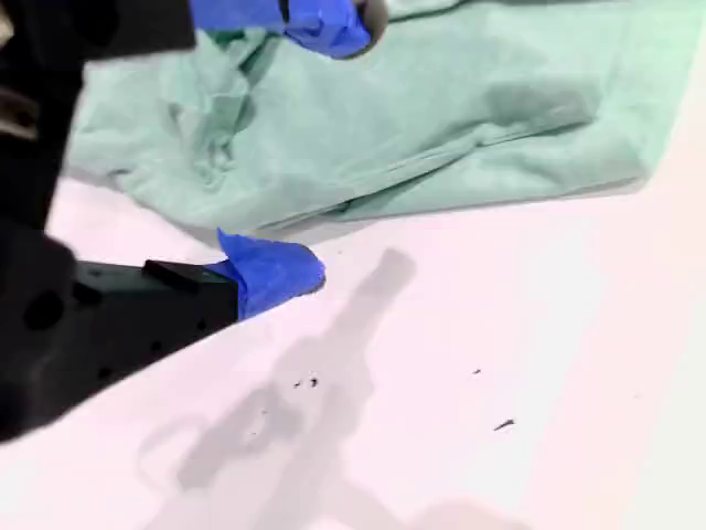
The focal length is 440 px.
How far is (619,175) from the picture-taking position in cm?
17.7

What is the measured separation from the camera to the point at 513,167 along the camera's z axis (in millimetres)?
186

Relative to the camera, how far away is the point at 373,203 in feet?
0.660
